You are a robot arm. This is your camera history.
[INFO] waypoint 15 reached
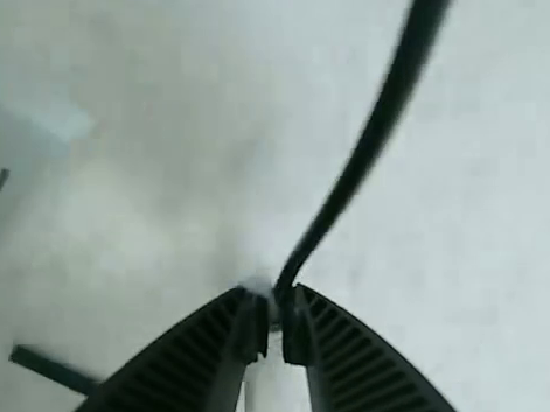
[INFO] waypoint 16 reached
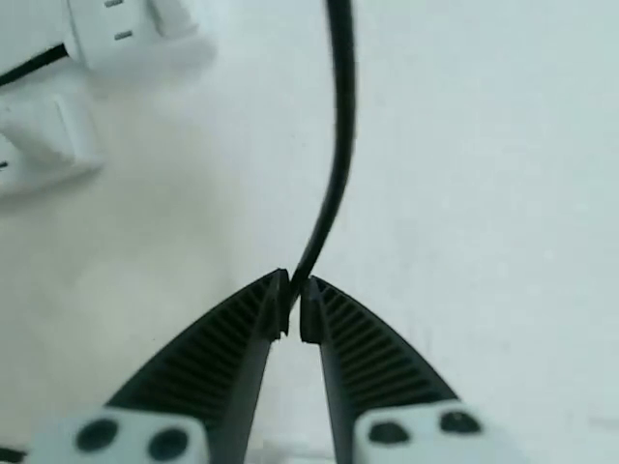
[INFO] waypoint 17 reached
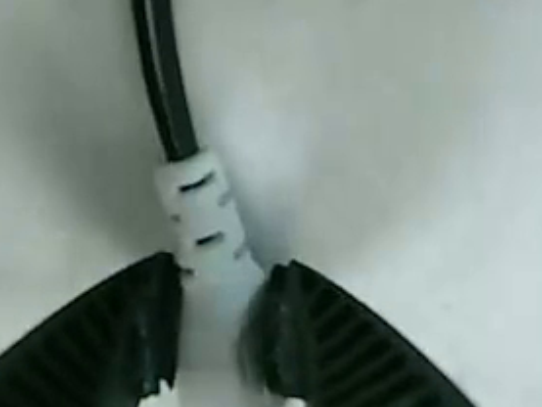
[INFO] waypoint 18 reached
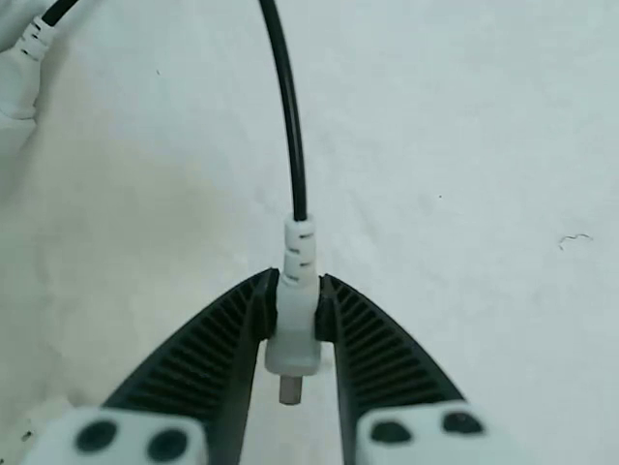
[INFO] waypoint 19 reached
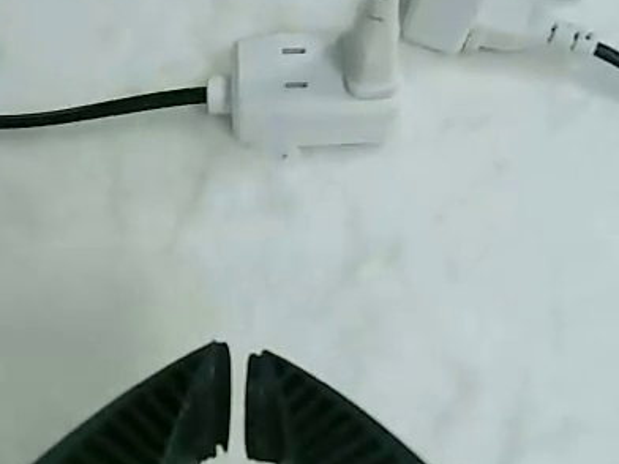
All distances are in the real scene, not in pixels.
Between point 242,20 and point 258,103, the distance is 4.6 centimetres.
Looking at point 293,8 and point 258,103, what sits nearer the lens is point 258,103.
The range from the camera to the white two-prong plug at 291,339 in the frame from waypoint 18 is 13.1 centimetres.
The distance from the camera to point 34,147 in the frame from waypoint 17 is 11.1 centimetres.
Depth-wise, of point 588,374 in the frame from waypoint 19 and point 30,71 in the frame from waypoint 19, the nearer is point 588,374 in the frame from waypoint 19.
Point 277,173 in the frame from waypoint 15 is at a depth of 14.5 centimetres.
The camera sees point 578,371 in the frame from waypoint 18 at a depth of 20.4 centimetres.
